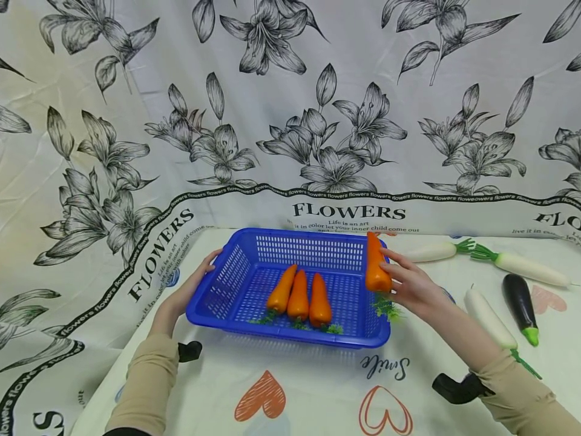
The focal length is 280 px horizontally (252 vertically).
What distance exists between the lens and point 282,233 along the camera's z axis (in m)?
0.659

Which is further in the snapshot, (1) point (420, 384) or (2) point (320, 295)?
(2) point (320, 295)

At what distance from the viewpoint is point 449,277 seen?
61.8 centimetres

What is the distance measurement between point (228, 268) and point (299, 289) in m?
0.159

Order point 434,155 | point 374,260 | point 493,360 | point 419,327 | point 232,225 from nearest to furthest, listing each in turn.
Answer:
point 493,360 < point 374,260 < point 419,327 < point 434,155 < point 232,225

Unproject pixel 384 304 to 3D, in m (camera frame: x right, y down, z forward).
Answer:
(0.135, 0.137, 0.395)

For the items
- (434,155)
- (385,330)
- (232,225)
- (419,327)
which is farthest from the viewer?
(232,225)

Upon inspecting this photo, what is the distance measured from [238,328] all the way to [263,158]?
41.7 centimetres

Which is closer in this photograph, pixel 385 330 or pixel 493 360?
pixel 493 360

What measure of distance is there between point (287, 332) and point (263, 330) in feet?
0.124

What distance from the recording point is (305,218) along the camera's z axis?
2.602 ft

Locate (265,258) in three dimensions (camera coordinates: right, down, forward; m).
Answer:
(-0.060, 0.109, 0.701)

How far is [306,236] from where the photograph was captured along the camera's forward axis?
649mm

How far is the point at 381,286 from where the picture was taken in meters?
0.431

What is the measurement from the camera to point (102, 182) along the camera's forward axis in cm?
55.9

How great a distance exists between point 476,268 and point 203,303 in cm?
60.1

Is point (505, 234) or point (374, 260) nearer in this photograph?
point (374, 260)

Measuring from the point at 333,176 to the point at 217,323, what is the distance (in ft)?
1.385

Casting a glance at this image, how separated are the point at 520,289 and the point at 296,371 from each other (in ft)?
1.577

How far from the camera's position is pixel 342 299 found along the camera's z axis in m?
0.602

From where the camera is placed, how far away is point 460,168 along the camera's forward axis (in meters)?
0.602

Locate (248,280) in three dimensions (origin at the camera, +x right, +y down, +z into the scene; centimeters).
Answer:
(-9.7, 15.9, 66.7)

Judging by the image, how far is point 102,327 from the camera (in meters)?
0.552
